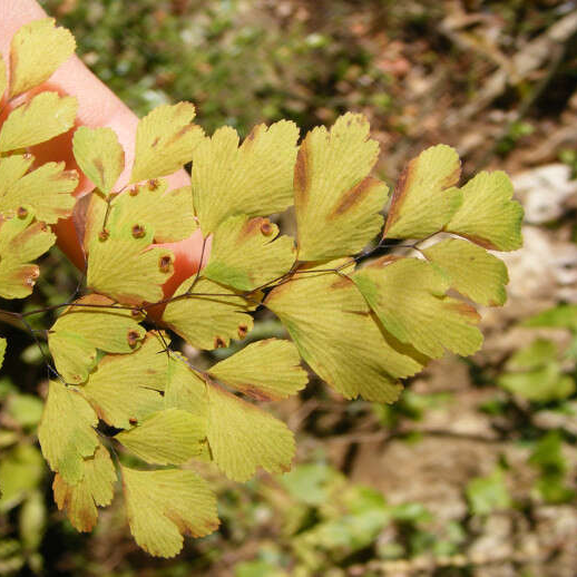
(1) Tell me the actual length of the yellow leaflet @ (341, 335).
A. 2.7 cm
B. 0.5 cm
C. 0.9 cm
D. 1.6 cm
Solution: A
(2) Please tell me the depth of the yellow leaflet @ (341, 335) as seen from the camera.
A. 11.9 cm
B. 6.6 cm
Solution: A
